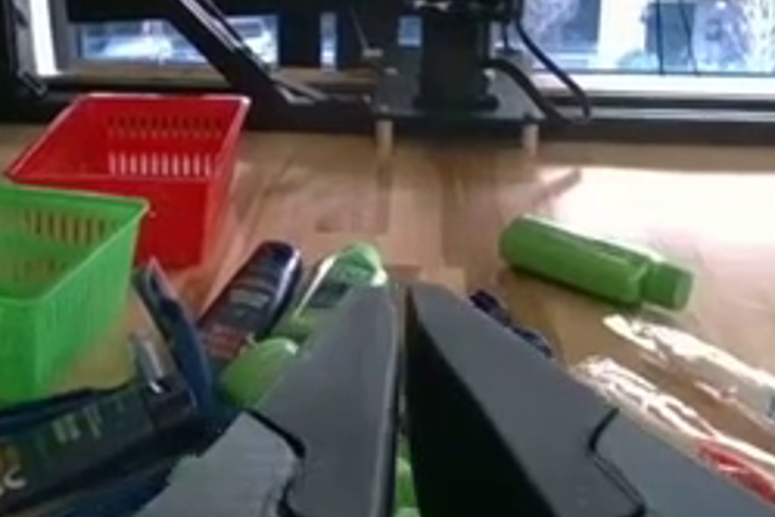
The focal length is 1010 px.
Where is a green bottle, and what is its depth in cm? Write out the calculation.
Location: (611, 269)
Edges: (502, 234), (688, 296)
Size in pixels = sqrt((688 - 502)^2 + (296 - 234)^2) = 196 px
Real size ≈ 10.0 cm
Distance = focal length * real size / size in pixels = 1010 * 10.0 / 196 = 51.5 cm
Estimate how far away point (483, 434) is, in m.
0.074
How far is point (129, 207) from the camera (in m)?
0.494
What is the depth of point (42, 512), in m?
0.357
